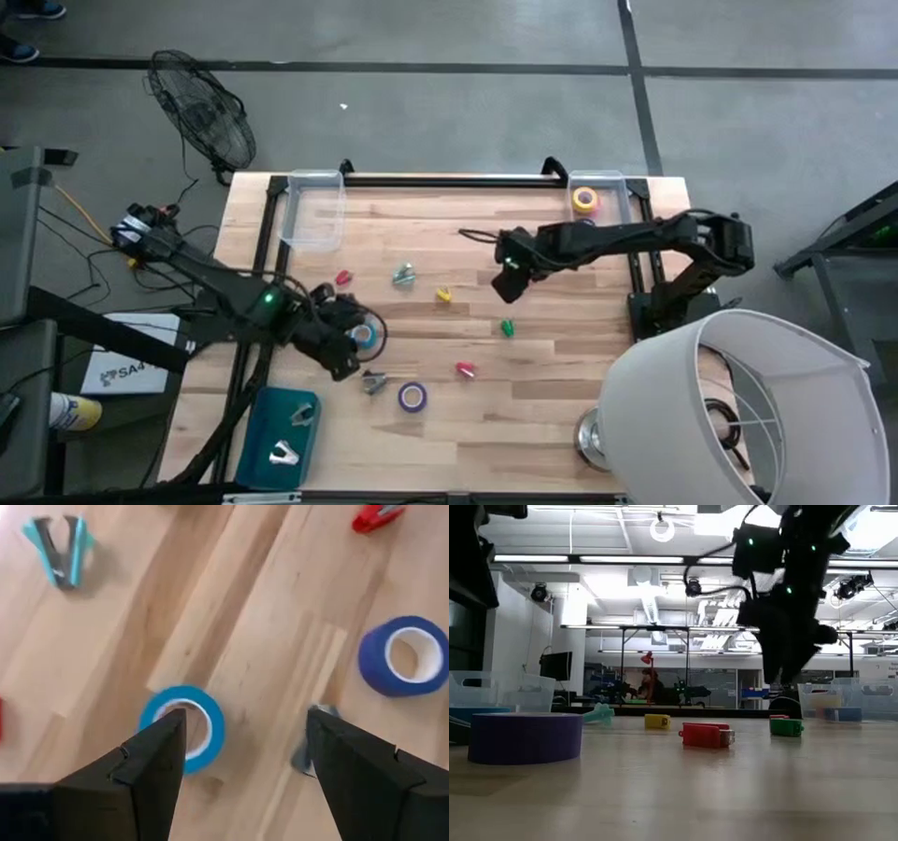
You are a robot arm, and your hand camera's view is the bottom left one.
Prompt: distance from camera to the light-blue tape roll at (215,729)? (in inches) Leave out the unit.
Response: 8.5

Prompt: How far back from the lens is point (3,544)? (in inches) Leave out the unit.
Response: 10.0

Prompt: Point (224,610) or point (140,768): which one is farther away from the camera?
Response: point (224,610)

